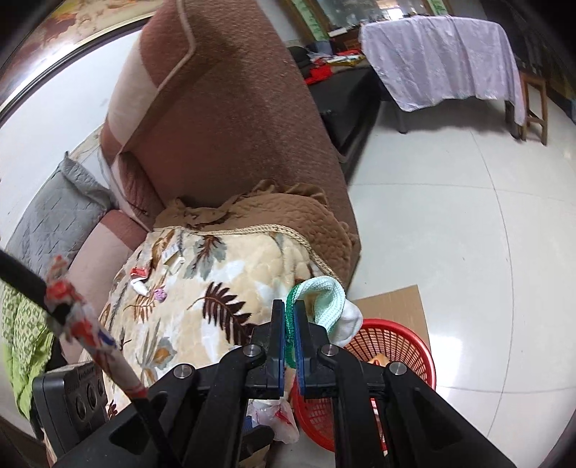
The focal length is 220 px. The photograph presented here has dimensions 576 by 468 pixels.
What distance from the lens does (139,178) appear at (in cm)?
74.6

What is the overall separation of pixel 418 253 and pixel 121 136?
108.3 cm

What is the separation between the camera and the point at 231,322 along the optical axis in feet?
0.97

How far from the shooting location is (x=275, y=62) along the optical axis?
31.3 centimetres

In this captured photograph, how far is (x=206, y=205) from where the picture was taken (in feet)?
2.05

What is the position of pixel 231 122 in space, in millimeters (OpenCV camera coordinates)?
(-103, -246, 371)

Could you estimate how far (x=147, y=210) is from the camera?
79.6 centimetres

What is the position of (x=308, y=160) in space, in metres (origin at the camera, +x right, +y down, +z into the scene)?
(0.048, -0.179, 0.419)

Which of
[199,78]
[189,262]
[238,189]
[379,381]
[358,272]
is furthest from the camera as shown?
[358,272]

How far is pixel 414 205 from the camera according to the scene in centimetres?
77.7

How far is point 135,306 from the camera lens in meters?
0.47

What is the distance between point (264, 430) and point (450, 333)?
1.902ft

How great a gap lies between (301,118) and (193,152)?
286 mm

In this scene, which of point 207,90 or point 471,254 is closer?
point 207,90

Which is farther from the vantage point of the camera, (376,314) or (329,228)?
(376,314)

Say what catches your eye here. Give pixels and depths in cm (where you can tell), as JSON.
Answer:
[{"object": "wooden stool", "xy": [536, 108]}, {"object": "brown sofa", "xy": [230, 119], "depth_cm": 36.5}, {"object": "white glove", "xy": [329, 302]}, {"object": "cardboard sheet", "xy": [392, 299], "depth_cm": 47.0}, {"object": "basket", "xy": [389, 338], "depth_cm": 29.6}, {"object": "lilac cloth", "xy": [443, 58]}]

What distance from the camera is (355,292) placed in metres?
0.68

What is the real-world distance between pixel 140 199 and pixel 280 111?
0.73 meters
